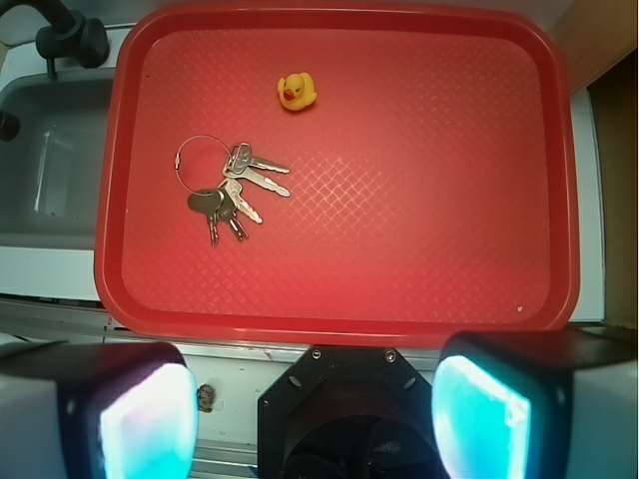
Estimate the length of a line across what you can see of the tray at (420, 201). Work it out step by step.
Real size ≈ 41.4 cm
Edge pixels: (104, 163), (574, 182)
Size in pixels = √((574 - 104)² + (182 - 163)²) = 470 px
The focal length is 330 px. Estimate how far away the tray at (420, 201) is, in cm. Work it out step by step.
Distance from the camera = focal length × real size / size in pixels = 330 × 41.4 / 470 = 29.1 cm
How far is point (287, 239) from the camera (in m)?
0.29
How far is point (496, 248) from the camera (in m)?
0.28
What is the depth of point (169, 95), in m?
0.30
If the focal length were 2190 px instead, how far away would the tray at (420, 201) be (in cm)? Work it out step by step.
Distance from the camera = focal length × real size / size in pixels = 2190 × 41.4 / 470 = 192.9 cm
